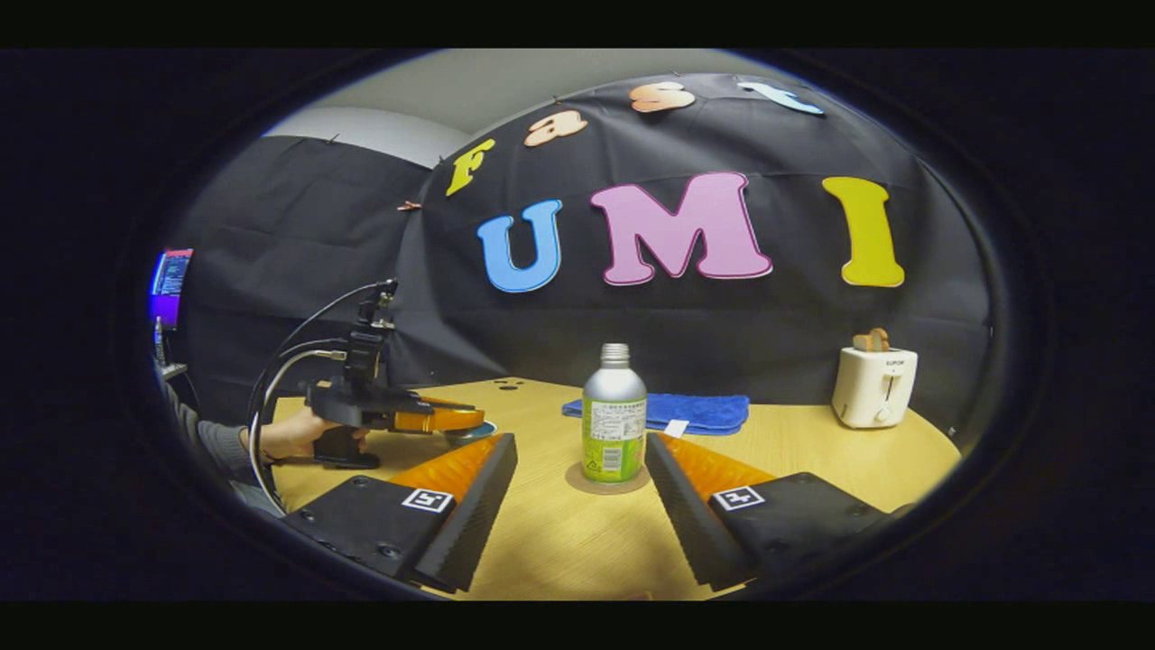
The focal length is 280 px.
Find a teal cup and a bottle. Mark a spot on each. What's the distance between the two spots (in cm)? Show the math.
Teal cup: at (474, 433), depth ≈ 31.7 cm
Bottle: at (614, 424), depth ≈ 24.0 cm
Difference in the image plane ≈ 17.3 cm
Depth difference = 31.7 − 24.0 = 7.7 cm
Total distance = √(difference in the image plane² + depth difference²) = √(17.3² + 7.7²) = 18.9 cm
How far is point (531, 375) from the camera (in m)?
0.827
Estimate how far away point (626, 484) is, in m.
0.257
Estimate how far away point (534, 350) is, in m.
0.800
